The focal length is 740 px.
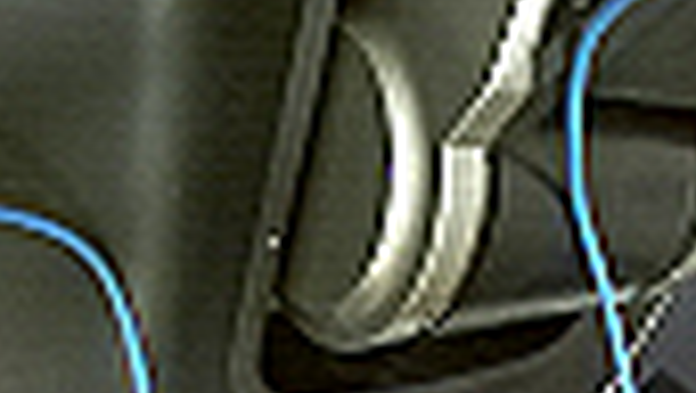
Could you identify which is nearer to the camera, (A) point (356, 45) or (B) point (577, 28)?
(B) point (577, 28)

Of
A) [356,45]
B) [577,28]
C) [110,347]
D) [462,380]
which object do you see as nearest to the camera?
[577,28]

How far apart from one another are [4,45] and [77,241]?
6.4 cm

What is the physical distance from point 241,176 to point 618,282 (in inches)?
5.90

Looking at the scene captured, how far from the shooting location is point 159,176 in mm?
261

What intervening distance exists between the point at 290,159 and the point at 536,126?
0.08 m

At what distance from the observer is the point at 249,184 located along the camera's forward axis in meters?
0.25

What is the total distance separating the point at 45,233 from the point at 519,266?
153 millimetres

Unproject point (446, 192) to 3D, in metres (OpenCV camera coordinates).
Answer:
(0.028, -0.001, 0.209)

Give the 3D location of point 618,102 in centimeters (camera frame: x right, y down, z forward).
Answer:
(9.6, -3.4, 25.2)

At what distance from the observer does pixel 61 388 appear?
26.4 centimetres

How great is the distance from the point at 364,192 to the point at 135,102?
3.32 inches

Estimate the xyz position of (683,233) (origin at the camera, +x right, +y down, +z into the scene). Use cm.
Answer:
(13.6, 1.5, 28.5)

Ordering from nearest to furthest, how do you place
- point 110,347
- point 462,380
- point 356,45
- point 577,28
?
1. point 577,28
2. point 356,45
3. point 110,347
4. point 462,380

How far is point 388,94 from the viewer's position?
0.22 metres

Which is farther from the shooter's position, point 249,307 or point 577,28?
point 249,307

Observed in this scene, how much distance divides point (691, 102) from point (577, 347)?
0.23 meters

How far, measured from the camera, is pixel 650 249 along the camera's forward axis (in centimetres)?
27.8

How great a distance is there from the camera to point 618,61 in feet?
0.66

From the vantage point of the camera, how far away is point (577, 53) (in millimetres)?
191

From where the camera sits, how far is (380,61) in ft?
0.73

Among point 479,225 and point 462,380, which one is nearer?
point 479,225

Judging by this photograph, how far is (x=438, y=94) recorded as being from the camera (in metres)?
0.21
